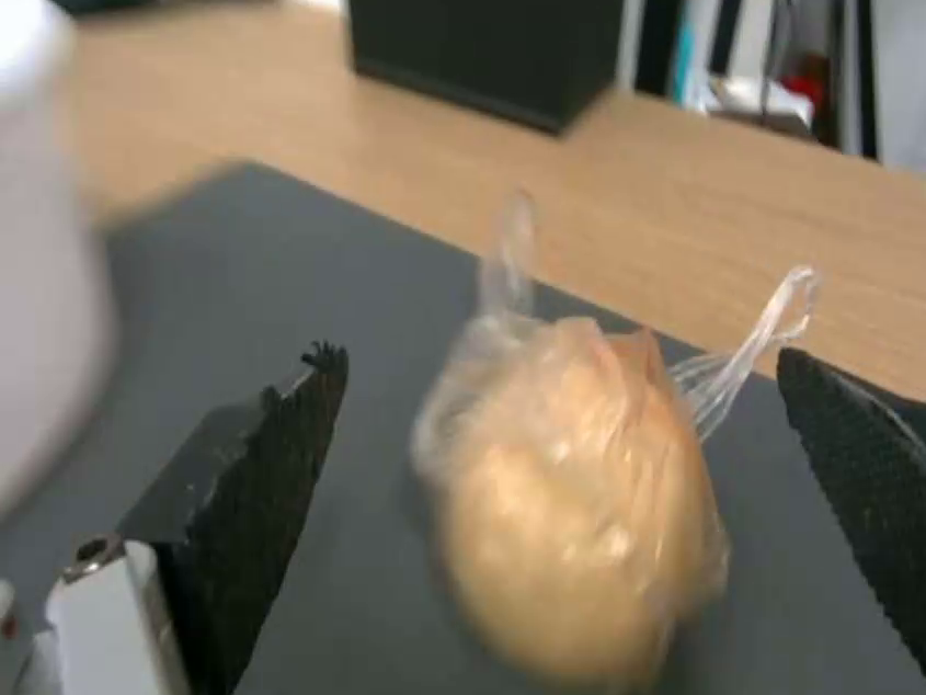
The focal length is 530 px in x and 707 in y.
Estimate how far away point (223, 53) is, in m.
0.418
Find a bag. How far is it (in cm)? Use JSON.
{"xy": [557, 445], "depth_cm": 12.1}
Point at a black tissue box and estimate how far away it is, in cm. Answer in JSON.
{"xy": [516, 45], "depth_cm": 37.4}
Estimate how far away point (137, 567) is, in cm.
6.7
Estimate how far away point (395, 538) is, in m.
0.164
